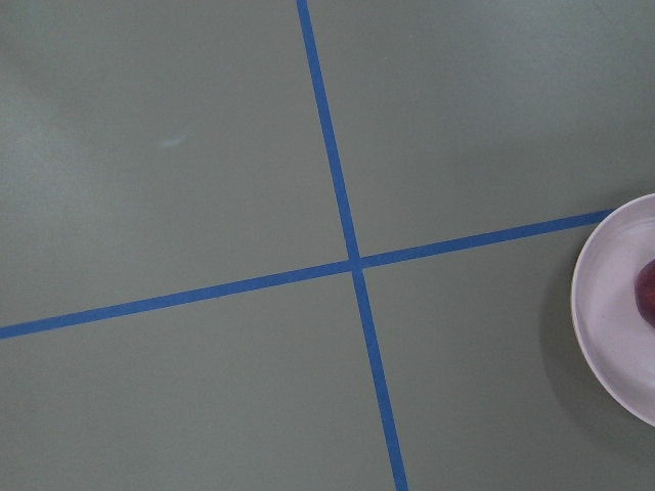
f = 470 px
(1) Which is nearer to the camera, would you say: point <295, 39> or point <386, 474>?
Solution: point <386, 474>
(2) How far is point <559, 315> from me, looking through this camera (cm)?
Solution: 41.1 cm
(3) At what distance from the camera does point <585, 420> appear (cm)?
Solution: 39.7 cm
(4) Estimate the camera's range to point <469, 160>. (in cm)
Solution: 43.2 cm
(5) Find the real distance, not the image one, between point <280, 87> and point <295, 39>. (in cm)
Solution: 5.1 cm
(6) Is point <316, 181> less than 71 cm away from where the picture was taken?
Solution: yes
